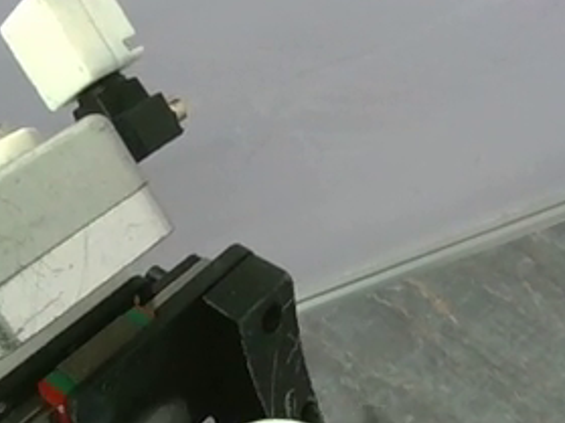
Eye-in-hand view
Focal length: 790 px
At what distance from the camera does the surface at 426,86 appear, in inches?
28.6in.

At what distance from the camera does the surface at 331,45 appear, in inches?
26.3in.

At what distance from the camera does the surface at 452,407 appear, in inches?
25.7in.

